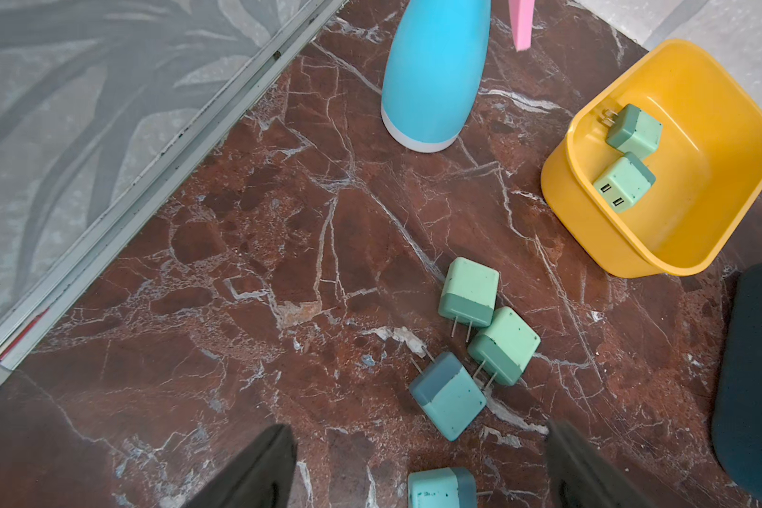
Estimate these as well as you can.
To reach the smooth light-blue bottle, which way would the yellow bin near x=703, y=199 need to slide across the image, right or left?
=> left
Along the gripper's pointing axis, does a displacement of 10 inches bring the fingertips beyond the plane level with the smooth light-blue bottle? Return a boolean.
=> true
which way does the smooth light-blue bottle move in the image to get to the yellow bin near x=703, y=199, up or down?
=> down
Is the yellow bin near x=703, y=199 at a larger or smaller distance from the camera than the smooth light-blue bottle? Say farther or closer.
=> farther
